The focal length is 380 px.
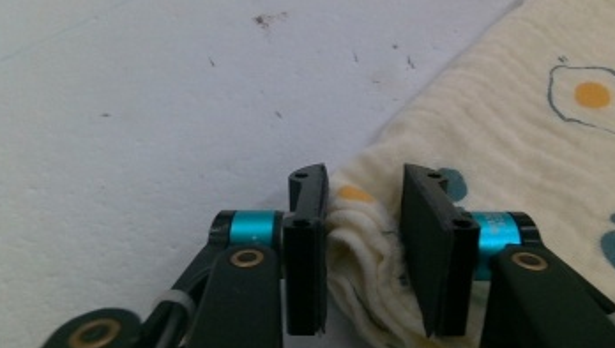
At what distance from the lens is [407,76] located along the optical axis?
0.460ft

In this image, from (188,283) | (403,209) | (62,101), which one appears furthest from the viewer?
(62,101)

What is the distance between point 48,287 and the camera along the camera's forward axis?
3.99 inches

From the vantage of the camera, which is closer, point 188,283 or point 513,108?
point 188,283

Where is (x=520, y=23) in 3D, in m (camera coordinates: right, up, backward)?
(0.074, 0.052, -0.130)

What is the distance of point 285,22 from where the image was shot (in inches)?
5.87

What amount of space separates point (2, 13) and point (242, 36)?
85mm

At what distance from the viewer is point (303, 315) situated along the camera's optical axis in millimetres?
72

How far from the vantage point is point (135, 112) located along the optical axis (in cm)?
12.7

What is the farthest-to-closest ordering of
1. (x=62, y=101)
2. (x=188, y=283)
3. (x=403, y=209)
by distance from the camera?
(x=62, y=101) → (x=403, y=209) → (x=188, y=283)

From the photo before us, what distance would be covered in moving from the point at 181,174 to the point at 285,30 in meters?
0.068

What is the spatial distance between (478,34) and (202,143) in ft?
0.382

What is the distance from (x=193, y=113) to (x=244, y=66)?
0.026 meters

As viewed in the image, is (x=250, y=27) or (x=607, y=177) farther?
(x=250, y=27)

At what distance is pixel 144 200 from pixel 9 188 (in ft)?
0.124

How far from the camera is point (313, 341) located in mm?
98

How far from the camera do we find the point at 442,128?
10.4 cm

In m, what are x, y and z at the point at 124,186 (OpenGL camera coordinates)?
(-0.054, -0.004, -0.115)

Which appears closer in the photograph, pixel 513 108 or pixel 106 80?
pixel 513 108

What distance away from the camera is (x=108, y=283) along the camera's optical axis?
102 millimetres

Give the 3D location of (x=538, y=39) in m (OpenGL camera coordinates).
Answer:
(0.079, 0.046, -0.127)

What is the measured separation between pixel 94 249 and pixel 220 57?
7.5 cm

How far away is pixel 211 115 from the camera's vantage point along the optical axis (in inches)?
5.04
